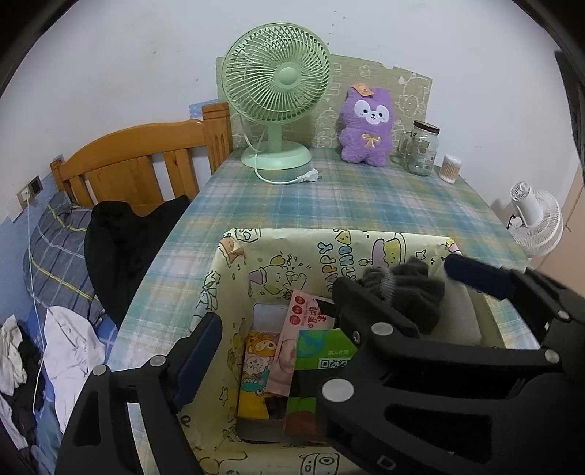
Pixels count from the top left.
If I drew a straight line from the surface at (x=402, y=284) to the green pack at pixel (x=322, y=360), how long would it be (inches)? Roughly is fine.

3 in

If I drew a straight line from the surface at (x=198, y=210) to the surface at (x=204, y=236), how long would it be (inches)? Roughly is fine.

3 in

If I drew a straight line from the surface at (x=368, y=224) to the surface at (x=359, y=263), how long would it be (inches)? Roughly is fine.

7 in

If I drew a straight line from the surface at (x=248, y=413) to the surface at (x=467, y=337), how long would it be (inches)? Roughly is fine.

6 in

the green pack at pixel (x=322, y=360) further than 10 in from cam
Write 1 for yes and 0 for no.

0

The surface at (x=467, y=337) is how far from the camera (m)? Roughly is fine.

0.11 m

